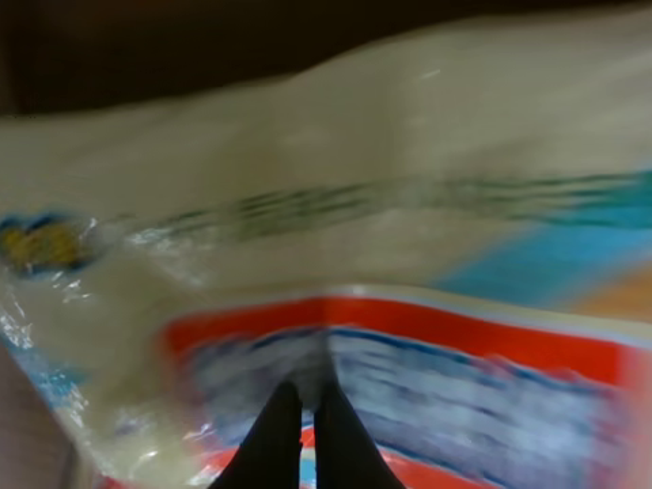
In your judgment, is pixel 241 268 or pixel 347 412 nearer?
pixel 347 412

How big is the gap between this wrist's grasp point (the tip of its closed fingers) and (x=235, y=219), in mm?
50

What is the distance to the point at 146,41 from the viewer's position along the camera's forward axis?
0.321 ft

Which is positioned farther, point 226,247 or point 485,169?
point 226,247

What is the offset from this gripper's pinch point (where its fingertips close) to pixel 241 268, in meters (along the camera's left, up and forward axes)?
(0.019, 0.028, 0.026)

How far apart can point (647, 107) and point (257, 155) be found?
80mm

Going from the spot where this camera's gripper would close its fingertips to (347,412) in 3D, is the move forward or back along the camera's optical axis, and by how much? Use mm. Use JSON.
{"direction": "back", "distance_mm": 18}

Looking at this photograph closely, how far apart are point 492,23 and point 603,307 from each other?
0.219ft

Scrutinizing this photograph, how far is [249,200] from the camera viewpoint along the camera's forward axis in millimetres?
112

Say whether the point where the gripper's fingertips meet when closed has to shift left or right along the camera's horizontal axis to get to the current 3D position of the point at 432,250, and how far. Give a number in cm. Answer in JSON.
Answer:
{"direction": "right", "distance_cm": 3.0}

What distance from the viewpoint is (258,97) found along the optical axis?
0.100 m

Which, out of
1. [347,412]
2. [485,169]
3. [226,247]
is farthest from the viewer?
[226,247]

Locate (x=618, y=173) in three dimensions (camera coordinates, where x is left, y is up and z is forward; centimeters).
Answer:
(-5.9, 1.4, 9.0)

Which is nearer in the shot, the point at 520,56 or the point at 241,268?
the point at 520,56

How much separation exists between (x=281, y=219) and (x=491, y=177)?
0.050 m

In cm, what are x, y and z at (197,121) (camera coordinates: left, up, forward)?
(3.1, 3.0, 10.6)

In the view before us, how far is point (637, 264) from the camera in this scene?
96 mm

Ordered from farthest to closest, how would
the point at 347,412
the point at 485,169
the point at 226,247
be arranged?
the point at 226,247, the point at 485,169, the point at 347,412

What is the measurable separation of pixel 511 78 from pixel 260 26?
0.173 feet

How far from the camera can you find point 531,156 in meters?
0.094

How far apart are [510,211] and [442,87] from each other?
0.031m

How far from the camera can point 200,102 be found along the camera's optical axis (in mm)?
103

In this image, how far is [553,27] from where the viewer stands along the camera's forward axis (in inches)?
3.34

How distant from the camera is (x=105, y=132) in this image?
0.369ft

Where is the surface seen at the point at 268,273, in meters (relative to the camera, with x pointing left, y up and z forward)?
(0.016, -0.008, 0.120)

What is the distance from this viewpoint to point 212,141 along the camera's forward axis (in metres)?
0.107
